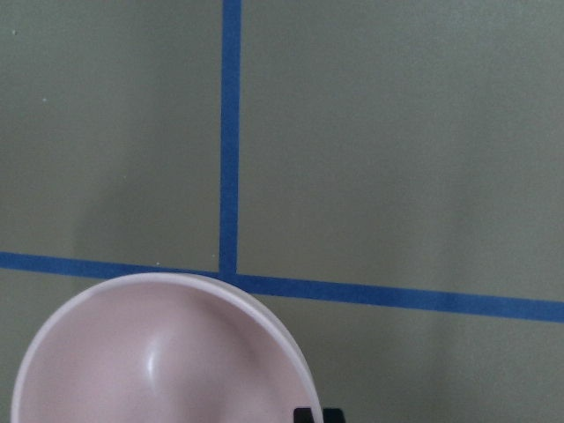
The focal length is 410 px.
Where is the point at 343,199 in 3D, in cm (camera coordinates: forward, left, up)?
(20.4, -3.1, 0.5)

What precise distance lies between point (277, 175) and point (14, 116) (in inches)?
6.20

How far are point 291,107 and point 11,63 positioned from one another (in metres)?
0.165

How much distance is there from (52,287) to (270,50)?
0.181m

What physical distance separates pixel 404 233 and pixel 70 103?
0.194m

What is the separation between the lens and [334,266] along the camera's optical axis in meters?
0.207

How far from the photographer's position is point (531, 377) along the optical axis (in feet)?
0.636

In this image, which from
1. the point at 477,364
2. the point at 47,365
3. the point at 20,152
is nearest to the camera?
the point at 47,365

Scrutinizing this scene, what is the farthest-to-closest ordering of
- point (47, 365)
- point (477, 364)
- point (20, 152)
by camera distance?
1. point (20, 152)
2. point (477, 364)
3. point (47, 365)

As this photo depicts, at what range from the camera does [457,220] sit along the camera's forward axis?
7.70 inches

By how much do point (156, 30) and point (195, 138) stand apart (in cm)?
6.1

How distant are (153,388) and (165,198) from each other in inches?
3.78

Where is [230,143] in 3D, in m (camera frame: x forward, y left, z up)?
(0.212, 0.027, 0.035)

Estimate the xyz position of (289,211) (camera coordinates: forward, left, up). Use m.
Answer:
(0.209, -0.004, 0.000)

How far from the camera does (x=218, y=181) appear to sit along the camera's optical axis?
21.5 cm

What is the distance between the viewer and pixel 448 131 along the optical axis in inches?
7.63

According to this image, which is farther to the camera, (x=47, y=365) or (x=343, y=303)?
(x=343, y=303)

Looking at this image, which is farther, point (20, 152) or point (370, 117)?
point (20, 152)

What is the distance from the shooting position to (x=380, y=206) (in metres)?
0.201

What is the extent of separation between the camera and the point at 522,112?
18.8 centimetres

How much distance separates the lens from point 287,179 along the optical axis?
0.208 m

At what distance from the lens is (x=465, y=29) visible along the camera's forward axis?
0.190m
